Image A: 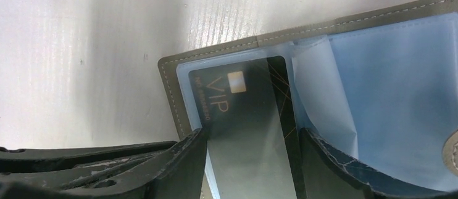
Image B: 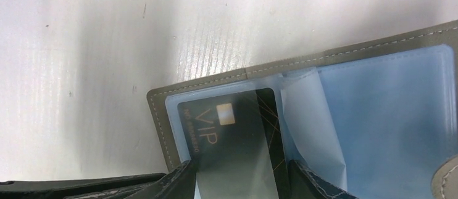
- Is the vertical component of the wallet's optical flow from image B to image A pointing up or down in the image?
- up
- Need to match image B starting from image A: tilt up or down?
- up
